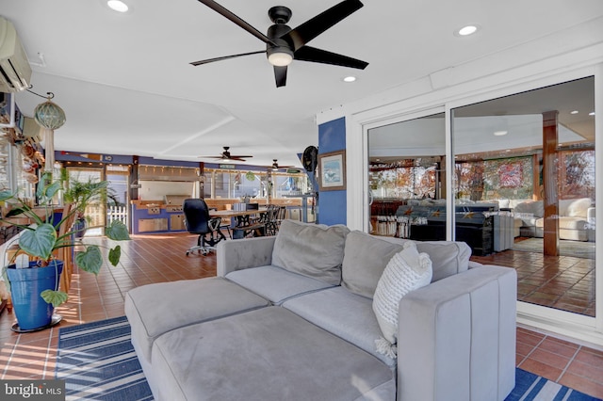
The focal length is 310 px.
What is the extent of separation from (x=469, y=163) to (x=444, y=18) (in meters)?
1.48

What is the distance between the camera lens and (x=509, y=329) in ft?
5.21

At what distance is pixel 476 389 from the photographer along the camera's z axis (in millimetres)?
1341

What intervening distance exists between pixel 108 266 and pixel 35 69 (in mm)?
2842

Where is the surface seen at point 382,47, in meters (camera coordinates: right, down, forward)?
(0.69, -1.30, 2.60)

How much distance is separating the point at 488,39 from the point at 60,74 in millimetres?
3936

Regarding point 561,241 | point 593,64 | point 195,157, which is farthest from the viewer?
point 195,157

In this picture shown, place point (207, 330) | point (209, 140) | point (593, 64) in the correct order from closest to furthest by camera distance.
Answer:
point (207, 330) < point (593, 64) < point (209, 140)

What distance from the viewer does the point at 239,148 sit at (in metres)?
8.37

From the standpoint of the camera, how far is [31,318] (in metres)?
2.42

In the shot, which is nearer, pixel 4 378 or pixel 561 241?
pixel 4 378

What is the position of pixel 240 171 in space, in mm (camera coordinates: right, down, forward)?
(-2302, -1089, 11625)

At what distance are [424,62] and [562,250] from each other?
2.13m

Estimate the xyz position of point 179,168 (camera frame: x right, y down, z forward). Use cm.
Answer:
(-404, -105, 1017)

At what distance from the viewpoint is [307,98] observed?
13.0ft

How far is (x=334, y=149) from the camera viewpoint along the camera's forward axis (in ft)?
14.5

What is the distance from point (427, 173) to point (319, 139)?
1.77 meters

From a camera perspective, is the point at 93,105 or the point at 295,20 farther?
the point at 93,105

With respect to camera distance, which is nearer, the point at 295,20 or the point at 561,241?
the point at 295,20

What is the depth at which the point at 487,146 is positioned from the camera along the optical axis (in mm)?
3070

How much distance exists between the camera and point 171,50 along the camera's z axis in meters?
2.59

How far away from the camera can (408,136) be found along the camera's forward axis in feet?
12.7

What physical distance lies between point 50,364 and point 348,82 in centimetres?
347
